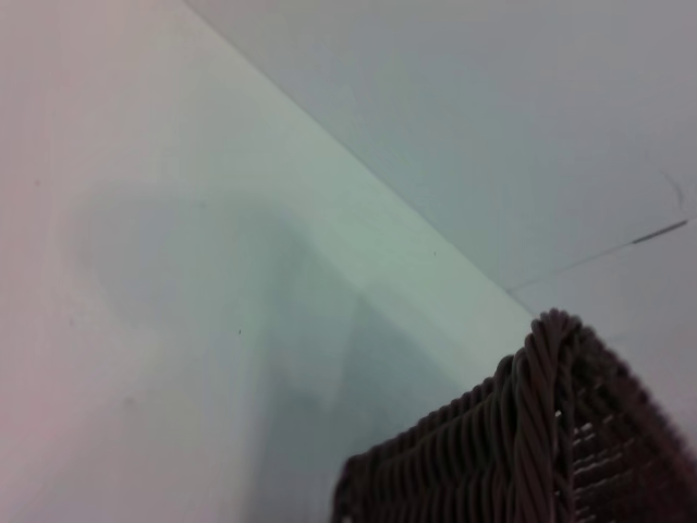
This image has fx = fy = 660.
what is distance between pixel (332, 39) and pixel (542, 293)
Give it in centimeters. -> approximately 32.0 centimeters
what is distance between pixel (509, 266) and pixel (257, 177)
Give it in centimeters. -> approximately 27.3 centimeters
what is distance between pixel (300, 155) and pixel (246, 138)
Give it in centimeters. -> approximately 4.5 centimeters
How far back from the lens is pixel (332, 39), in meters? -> approximately 0.356 meters
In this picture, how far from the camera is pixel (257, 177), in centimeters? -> approximately 33.9 centimeters
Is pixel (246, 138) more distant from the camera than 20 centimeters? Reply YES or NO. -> YES
